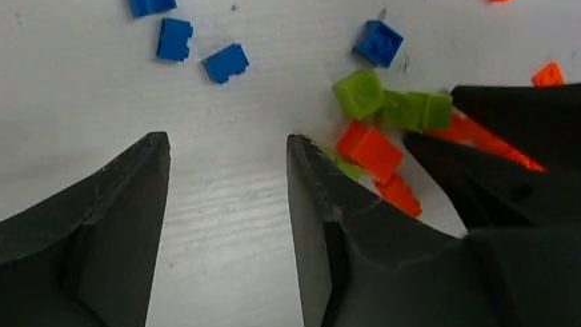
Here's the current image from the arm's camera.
With sorted(objs, key=lambda o: -o.x), would the small blue lego at pixel [380, 43] appear after or before a detection at the image's centre column?
Before.

Imagine wiping the image blank with a sideways stroke beginning at the right border. Does the small blue lego at pixel [380, 43] vanish ahead of the centre point?
Yes.

